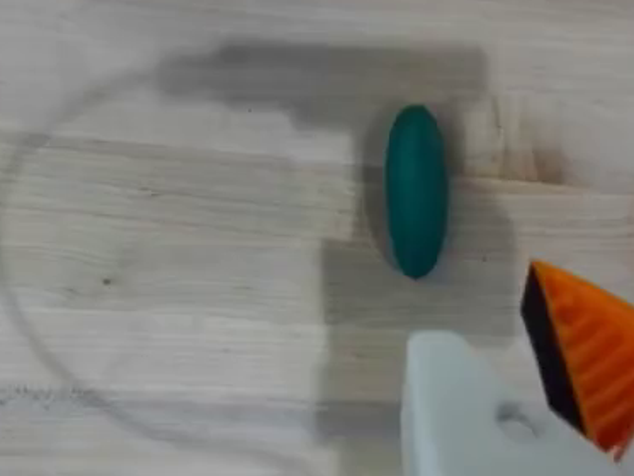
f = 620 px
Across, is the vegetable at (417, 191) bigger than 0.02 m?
Yes

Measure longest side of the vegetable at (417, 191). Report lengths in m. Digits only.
0.089

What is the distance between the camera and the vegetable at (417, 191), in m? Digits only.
0.316

